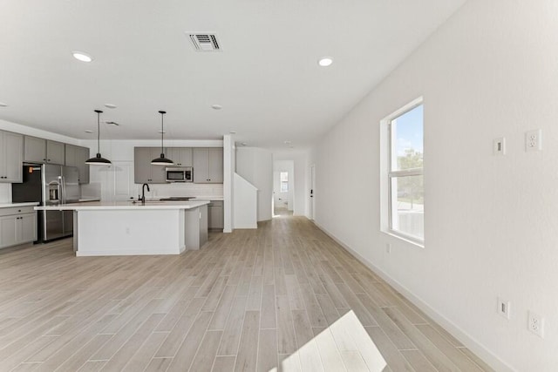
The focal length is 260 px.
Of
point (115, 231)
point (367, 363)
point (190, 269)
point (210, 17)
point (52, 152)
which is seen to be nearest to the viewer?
point (367, 363)

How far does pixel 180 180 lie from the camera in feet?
24.7

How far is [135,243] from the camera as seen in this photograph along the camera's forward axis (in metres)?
4.71

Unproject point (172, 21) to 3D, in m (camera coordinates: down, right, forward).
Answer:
(-1.40, -0.91, 2.23)

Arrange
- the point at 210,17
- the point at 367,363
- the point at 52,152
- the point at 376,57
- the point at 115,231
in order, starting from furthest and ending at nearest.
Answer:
the point at 52,152
the point at 115,231
the point at 376,57
the point at 210,17
the point at 367,363

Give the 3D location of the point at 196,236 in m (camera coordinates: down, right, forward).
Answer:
(1.01, -1.64, 5.20)

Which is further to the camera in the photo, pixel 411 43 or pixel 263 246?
pixel 263 246

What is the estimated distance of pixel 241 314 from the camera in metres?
2.52

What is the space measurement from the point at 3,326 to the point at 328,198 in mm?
5745

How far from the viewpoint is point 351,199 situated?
15.5 feet

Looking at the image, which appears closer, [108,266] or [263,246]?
[108,266]

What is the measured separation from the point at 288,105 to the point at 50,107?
416 centimetres

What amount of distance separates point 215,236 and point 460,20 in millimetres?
6042

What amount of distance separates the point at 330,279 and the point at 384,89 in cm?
257

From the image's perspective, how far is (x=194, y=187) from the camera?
7859 millimetres

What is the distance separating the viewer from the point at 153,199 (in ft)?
24.8

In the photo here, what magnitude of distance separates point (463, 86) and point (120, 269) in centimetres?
467

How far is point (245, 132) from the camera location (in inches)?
263

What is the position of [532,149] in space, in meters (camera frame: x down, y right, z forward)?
(-0.21, 1.46, 1.51)

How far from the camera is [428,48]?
2467 millimetres

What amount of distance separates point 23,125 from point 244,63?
598 centimetres

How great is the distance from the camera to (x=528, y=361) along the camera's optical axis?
152 cm

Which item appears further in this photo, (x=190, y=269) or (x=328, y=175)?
(x=328, y=175)
